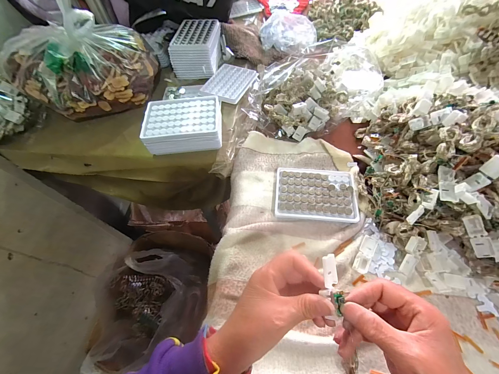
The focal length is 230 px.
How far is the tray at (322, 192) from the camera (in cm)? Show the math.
Edges: (275, 192), (357, 198)
Actual span ≈ 13.7 cm
Span in the image = √((357 - 275)² + (198 - 192)²) = 82 px
Distance = focal length × actual span / span in the image = 230 × 13.7 / 82 = 38.4 cm
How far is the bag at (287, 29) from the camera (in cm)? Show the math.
Edges: (259, 32), (316, 32)
Actual span ≈ 15.3 cm
Span in the image = 316 - 259 = 57 px
Distance = focal length × actual span / span in the image = 230 × 15.3 / 57 = 61.7 cm
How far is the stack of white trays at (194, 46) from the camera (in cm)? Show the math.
Edges: (194, 19), (194, 79)
Actual span ≈ 14.1 cm
Span in the image = 79 - 19 = 60 px
Distance = focal length × actual span / span in the image = 230 × 14.1 / 60 = 54.0 cm
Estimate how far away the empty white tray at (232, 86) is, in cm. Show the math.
Edges: (200, 94), (257, 73)
Actual span ≈ 13.5 cm
Span in the image = √((257 - 200)² + (94 - 73)²) = 61 px
Distance = focal length × actual span / span in the image = 230 × 13.5 / 61 = 50.9 cm
